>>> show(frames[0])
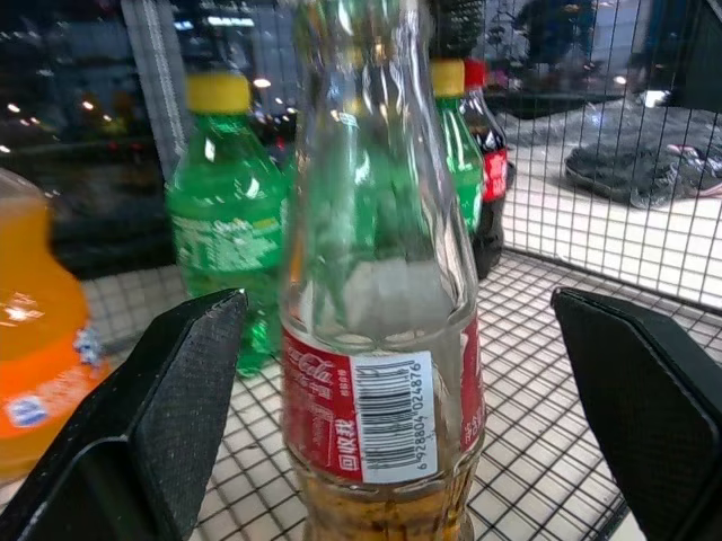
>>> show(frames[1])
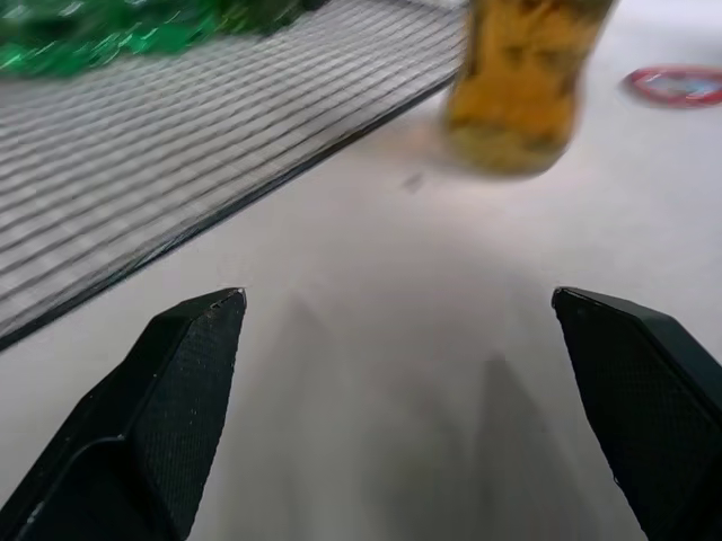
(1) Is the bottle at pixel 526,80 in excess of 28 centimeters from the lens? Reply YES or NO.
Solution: NO.
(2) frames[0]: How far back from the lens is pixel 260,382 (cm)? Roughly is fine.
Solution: About 26 centimeters.
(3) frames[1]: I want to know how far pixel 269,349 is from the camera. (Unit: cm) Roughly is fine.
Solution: About 12 centimeters.
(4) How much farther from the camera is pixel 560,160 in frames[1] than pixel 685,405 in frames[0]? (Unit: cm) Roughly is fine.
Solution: 14 centimeters.
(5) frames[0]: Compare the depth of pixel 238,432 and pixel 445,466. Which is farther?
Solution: Pixel 238,432.
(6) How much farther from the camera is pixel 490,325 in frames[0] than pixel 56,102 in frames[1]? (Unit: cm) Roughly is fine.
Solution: 7 centimeters.
